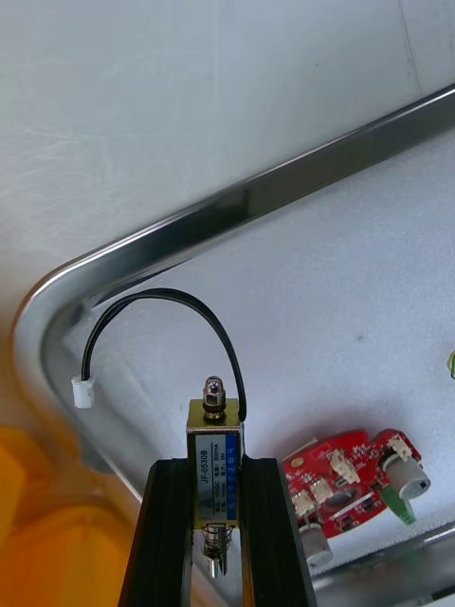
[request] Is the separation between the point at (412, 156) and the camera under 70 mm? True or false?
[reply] false
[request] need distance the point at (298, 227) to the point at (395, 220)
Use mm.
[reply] I'd say 40 mm.
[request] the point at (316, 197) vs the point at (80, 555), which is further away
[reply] The point at (80, 555), by depth.
